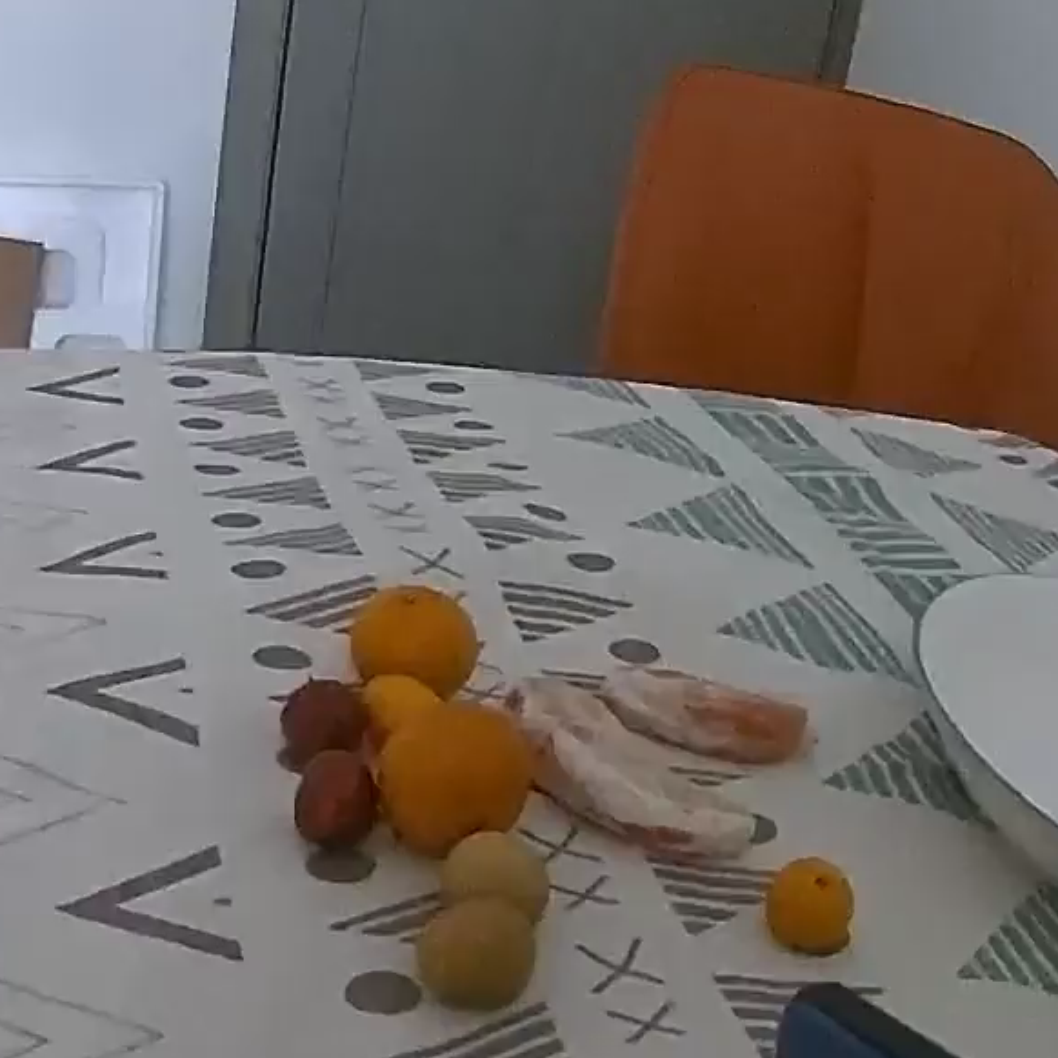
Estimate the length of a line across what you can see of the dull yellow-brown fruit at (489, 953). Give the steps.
Real size ≈ 2.8 cm
Endpoints: (417, 953), (533, 953)
Size in pixels = 533 - 417 = 116 px
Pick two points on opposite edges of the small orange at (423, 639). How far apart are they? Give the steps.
Real size ≈ 4.0 cm
Endpoints: (349, 628), (478, 648)
Size in pixels = √((478 - 349)² + (648 - 628)²) = 131 px
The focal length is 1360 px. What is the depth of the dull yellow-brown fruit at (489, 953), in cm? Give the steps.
Distance = focal length · real size / size in pixels = 1360 · 2.8 / 116 = 32.8 cm
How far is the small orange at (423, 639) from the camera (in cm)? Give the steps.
Distance = focal length · real size / size in pixels = 1360 · 4.0 / 131 = 41.5 cm
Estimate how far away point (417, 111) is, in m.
1.749
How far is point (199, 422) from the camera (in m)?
0.589
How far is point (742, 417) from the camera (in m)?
0.686
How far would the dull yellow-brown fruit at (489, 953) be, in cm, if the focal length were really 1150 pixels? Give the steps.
Distance = focal length · real size / size in pixels = 1150 · 2.8 / 116 = 27.8 cm
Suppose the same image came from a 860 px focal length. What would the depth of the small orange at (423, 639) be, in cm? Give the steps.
Distance = focal length · real size / size in pixels = 860 · 4.0 / 131 = 26.3 cm
